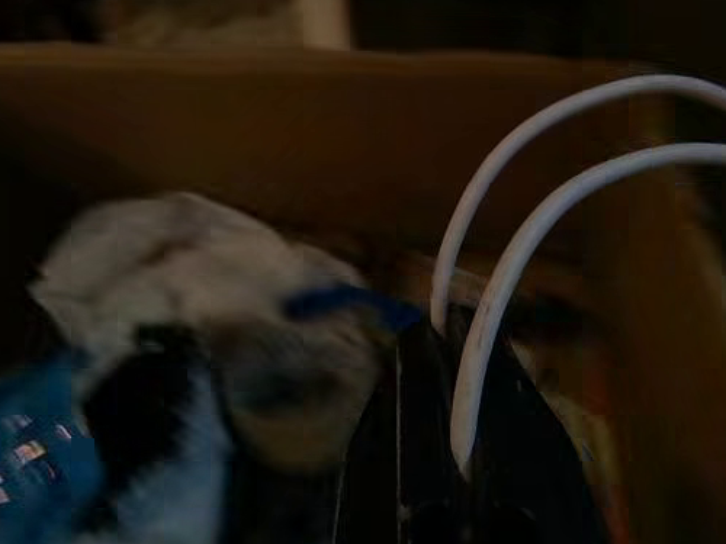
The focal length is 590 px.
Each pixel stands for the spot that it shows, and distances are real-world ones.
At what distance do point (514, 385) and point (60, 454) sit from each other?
0.906 feet

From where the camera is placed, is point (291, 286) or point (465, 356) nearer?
point (465, 356)

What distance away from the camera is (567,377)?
0.385m

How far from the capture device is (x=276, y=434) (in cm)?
28.8

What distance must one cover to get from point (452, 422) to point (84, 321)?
0.342 metres

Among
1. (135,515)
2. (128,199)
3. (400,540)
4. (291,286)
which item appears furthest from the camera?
(128,199)

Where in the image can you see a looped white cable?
(627, 92)

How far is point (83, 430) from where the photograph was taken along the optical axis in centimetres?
29.5

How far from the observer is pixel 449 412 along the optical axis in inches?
3.04

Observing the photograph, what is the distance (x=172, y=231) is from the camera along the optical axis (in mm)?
404

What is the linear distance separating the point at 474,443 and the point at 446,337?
2.1 cm

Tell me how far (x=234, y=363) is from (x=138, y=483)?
69 millimetres

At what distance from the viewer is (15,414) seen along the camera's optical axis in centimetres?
31.9

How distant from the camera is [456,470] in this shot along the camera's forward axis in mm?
69

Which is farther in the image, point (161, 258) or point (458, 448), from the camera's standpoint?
point (161, 258)

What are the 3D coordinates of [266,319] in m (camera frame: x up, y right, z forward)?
(-0.026, -0.052, 0.327)

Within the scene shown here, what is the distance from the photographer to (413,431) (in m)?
0.075

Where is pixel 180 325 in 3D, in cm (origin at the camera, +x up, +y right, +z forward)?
(-2.9, -10.0, 33.3)
